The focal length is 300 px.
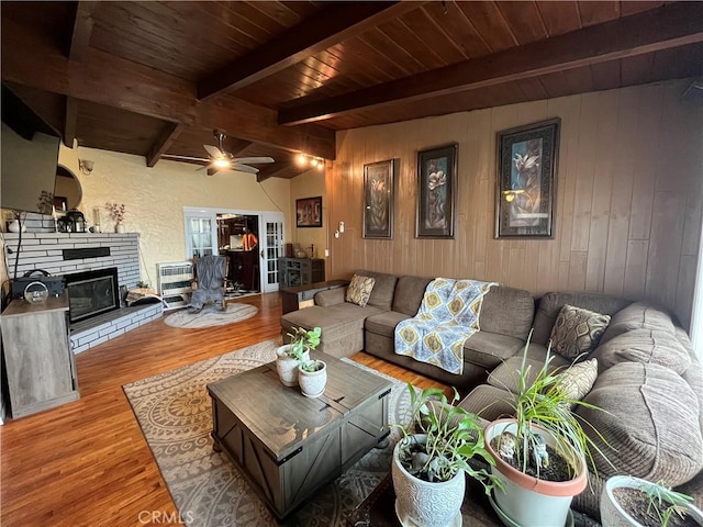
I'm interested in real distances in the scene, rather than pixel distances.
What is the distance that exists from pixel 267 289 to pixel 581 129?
6.31 m

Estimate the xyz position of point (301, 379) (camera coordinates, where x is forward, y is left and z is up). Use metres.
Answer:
(1.72, 0.29, -0.67)

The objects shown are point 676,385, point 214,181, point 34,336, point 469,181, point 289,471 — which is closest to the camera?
point 676,385

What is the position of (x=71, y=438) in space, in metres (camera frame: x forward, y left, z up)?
(2.06, 1.94, -1.22)

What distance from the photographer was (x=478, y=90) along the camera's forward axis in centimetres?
276

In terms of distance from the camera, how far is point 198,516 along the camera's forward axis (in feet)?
4.94

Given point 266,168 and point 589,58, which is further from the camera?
point 266,168

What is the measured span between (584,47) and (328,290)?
3.30 meters

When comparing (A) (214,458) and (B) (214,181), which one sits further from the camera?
(B) (214,181)

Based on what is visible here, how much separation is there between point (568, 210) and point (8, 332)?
4.72 metres

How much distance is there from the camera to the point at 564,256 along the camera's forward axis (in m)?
2.80

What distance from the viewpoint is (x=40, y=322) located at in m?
2.34

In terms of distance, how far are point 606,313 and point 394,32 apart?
2.71 meters

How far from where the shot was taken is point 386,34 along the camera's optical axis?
210 cm

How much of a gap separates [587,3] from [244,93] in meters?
2.89

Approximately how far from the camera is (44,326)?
2355 mm

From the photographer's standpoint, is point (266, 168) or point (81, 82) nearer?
point (81, 82)

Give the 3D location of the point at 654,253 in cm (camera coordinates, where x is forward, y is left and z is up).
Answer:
(239, -244, 8)

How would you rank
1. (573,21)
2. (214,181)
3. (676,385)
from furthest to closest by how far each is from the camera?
(214,181) > (573,21) > (676,385)

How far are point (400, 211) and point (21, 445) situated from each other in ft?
13.0

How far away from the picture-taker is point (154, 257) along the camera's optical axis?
5.36 metres

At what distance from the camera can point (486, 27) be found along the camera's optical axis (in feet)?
6.48

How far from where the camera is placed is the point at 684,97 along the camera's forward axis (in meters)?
2.19
